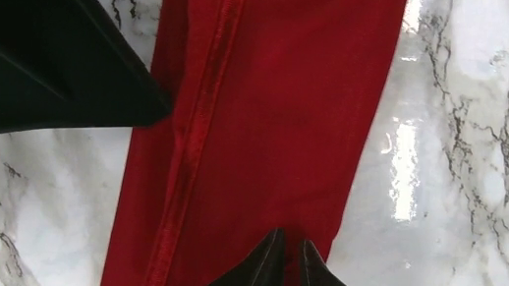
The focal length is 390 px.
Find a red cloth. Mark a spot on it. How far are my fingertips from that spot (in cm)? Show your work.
Where the fingertips would meet: pixel (285, 248), depth ~ 14.9 cm
Red cloth: pixel (274, 48), depth ~ 14.1 cm
Forward = object depth - fingertip depth = 14.1 - 14.9 = -0.8 cm
Right of the fingertips ~ -0.4 cm
Down from the fingertips ~ -7.5 cm
Distance = sqrt(forward**2 + right**2 + down**2) = sqrt((-0.8)**2 + (-0.4)**2 + (-7.5)**2) = 7.6 cm
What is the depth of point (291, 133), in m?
0.150
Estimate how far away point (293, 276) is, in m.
0.163
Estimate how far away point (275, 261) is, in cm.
13.1
